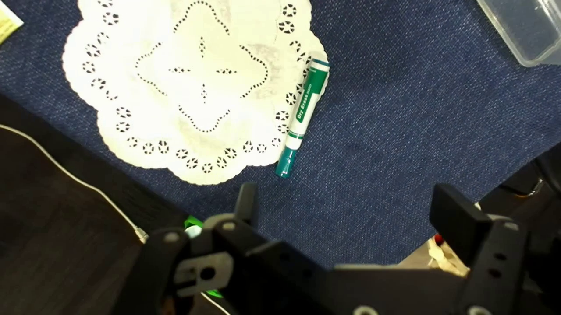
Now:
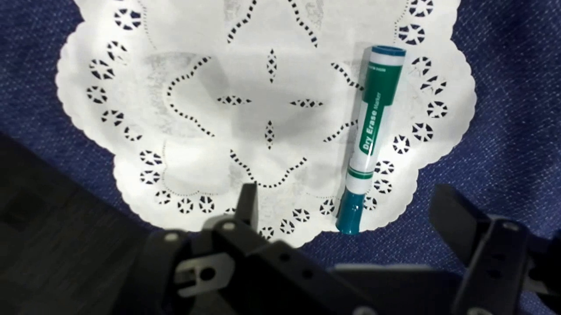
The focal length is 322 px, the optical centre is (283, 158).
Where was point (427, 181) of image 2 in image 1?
[315, 122]
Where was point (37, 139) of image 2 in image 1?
[45, 100]
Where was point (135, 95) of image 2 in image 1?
[113, 67]
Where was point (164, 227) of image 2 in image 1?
[134, 162]
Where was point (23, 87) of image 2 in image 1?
[38, 64]
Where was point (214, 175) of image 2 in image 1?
[168, 123]
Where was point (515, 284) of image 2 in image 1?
on the gripper
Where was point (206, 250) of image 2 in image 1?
on the gripper
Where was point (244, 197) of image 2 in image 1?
on the gripper
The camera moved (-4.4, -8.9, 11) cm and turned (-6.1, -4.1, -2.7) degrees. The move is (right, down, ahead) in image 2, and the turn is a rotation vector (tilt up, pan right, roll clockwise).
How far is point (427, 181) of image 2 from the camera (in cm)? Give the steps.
Same point in image 1: (315, 122)
Lens distortion: small
Without the rotation = (315, 122) rotated by (6.1, 4.1, 2.7) degrees = (342, 88)
Parallax in y = 88 - 181 = -93 px
Pixels from centre = 88 - 158 = -70 px
Depth = (focal length · move down - pixels from centre · move ahead) / parallax = (322 · (-8.9) - (-70) · 11) / (-93) = (-2865.8 - (-770)) / (-93) = -2095.8 / (-93) = 22.5 cm
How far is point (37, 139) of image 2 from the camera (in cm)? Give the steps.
Same point in image 1: (45, 100)
Lens distortion: small
Without the rotation = (45, 100) rotated by (6.1, 4.1, 2.7) degrees = (77, 57)
Parallax in y = 57 - 139 = -82 px
Pixels from centre = 57 - 158 = -101 px
Depth = (focal length · move down - pixels from centre · move ahead) / parallax = (322 · (-8.9) - (-101) · 11) / (-82) = (-2865.8 - (-1111)) / (-82) = -1754.8 / (-82) = 21.4 cm
